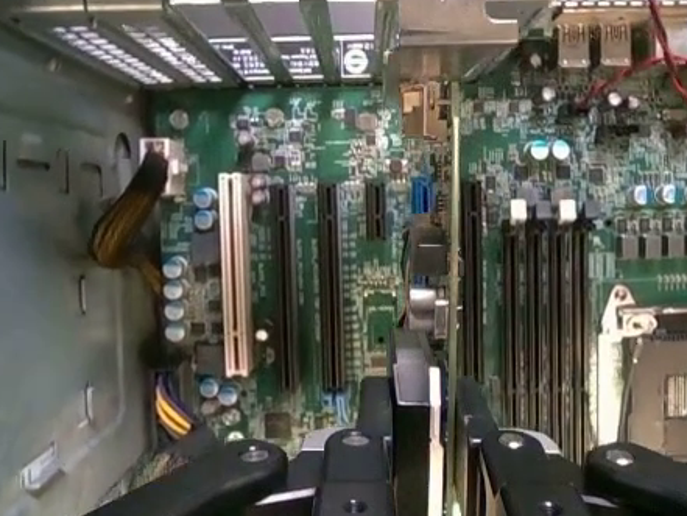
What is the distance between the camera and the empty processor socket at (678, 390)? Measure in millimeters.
About 271 mm from the camera.
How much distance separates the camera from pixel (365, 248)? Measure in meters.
It's about 0.271 m away.
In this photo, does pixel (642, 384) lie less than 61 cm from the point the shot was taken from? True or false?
True
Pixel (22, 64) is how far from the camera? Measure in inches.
7.0 in or so.
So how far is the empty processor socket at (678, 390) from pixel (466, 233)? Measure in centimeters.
Best guess: 12.2 cm.
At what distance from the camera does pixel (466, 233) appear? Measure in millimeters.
Roughly 259 mm.
